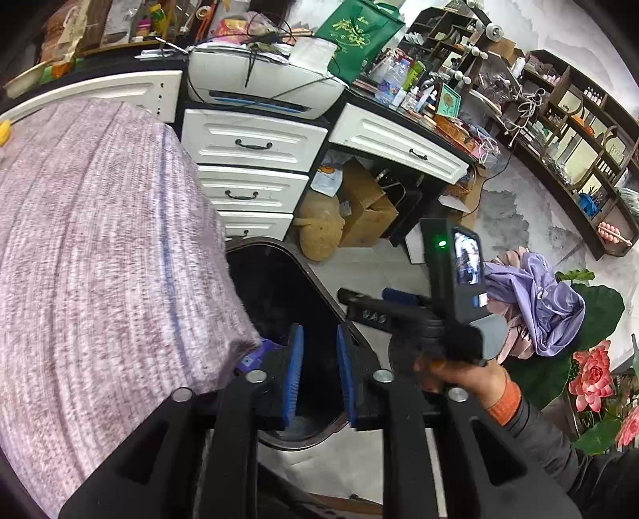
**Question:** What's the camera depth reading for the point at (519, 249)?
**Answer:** About 0.68 m.

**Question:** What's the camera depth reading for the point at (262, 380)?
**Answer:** About 0.07 m.

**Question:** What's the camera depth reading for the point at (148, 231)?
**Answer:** About 0.13 m.

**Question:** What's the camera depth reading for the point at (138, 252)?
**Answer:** About 0.12 m.

